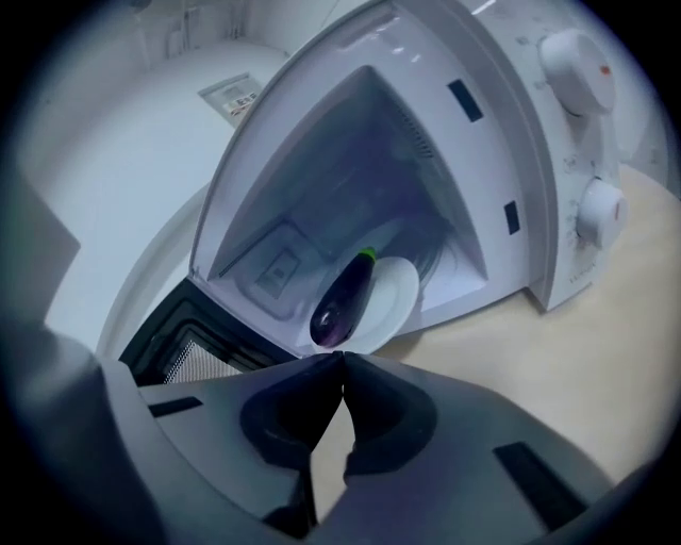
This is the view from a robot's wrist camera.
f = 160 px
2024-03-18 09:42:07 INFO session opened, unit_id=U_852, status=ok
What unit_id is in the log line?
The unit_id in the log line is U_852.
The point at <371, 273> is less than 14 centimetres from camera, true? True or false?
false
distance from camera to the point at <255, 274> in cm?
27.8
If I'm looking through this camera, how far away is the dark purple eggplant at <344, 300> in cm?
16.9
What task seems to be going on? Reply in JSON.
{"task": "moving a plated eggplant into or out of a microwave"}
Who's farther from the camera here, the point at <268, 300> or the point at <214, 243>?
point at <268, 300>
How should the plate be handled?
Keep it level and grip gently.
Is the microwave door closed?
No, it's open.
